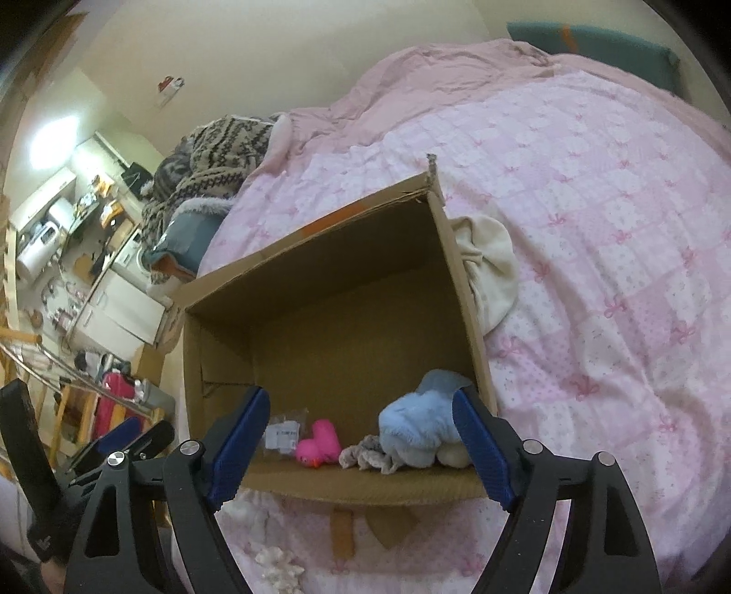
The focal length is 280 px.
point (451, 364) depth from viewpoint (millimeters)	231
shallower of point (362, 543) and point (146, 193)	point (362, 543)
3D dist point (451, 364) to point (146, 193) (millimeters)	1314
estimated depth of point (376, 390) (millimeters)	257
